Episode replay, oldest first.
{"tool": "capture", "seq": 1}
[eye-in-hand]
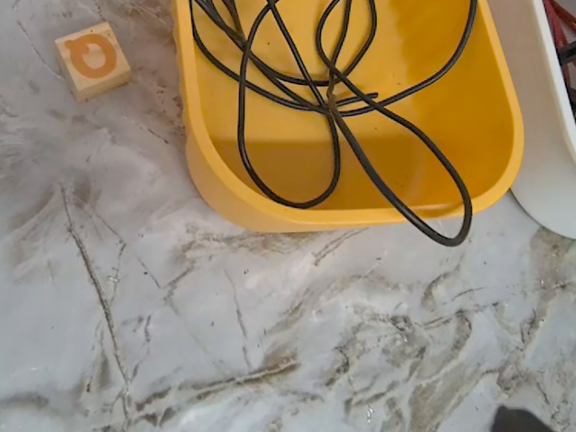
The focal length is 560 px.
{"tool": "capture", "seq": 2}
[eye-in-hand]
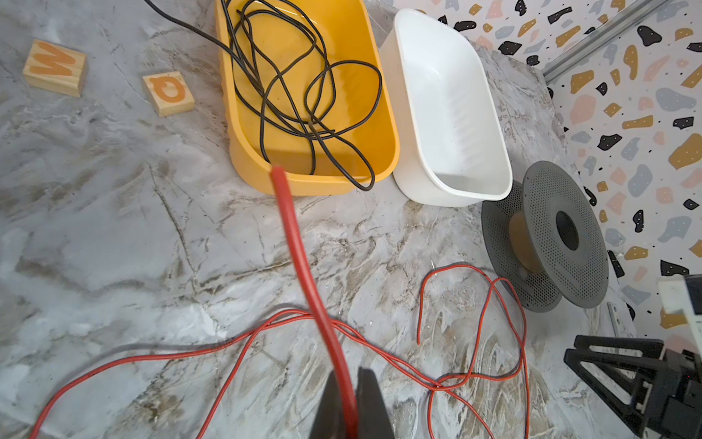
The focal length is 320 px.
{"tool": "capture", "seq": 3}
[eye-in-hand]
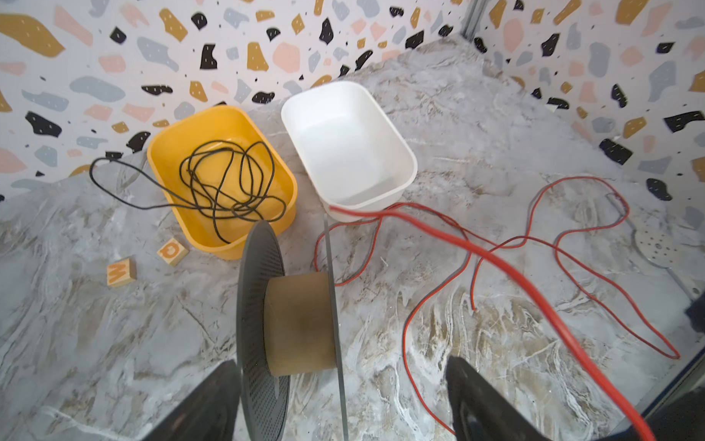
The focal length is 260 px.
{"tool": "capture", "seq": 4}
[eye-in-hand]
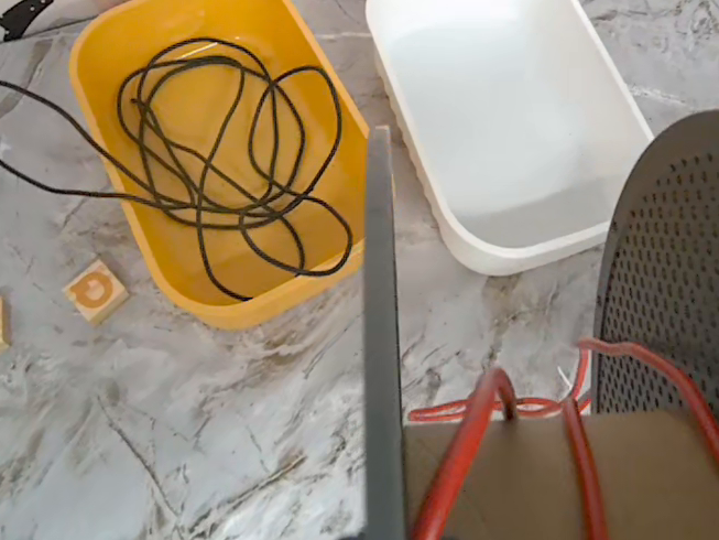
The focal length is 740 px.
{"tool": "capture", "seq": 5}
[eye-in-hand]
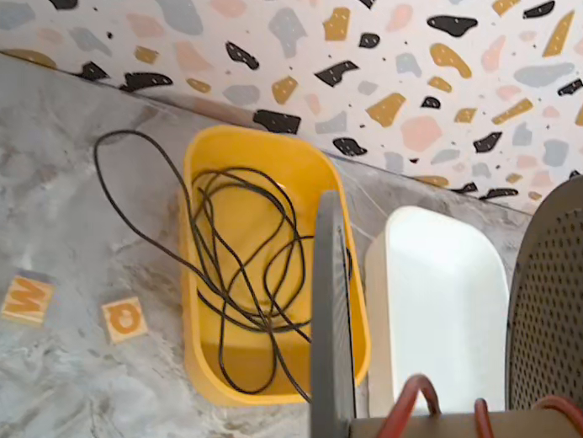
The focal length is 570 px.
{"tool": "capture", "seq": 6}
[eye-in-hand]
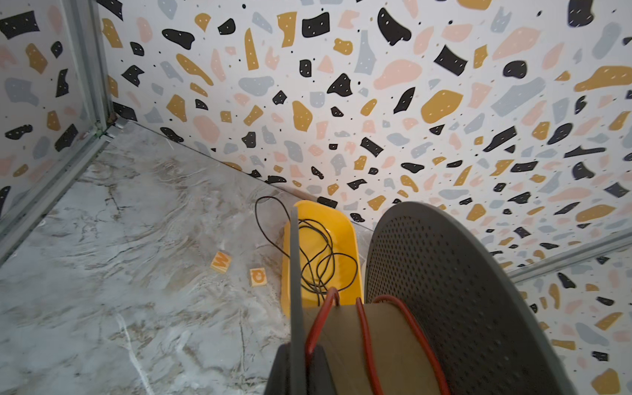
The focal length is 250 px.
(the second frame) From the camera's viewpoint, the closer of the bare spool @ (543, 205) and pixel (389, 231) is pixel (389, 231).
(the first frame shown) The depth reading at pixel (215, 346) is 272 mm.
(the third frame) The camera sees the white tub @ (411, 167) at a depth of 405 mm.
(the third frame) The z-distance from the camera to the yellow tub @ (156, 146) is 401 mm.
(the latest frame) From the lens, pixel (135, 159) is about 479 mm away.
